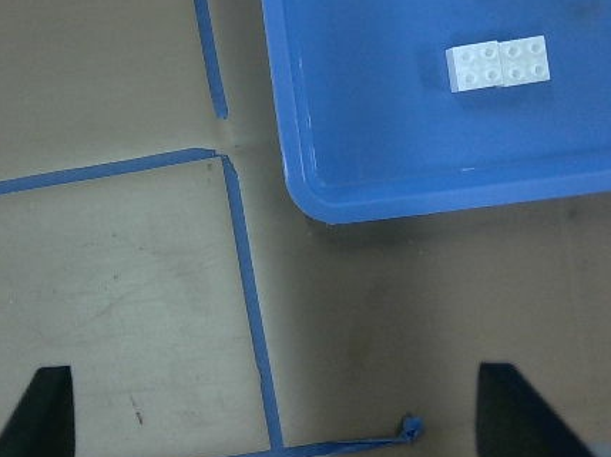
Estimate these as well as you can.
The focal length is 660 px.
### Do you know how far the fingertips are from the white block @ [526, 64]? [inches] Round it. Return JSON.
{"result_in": 15}

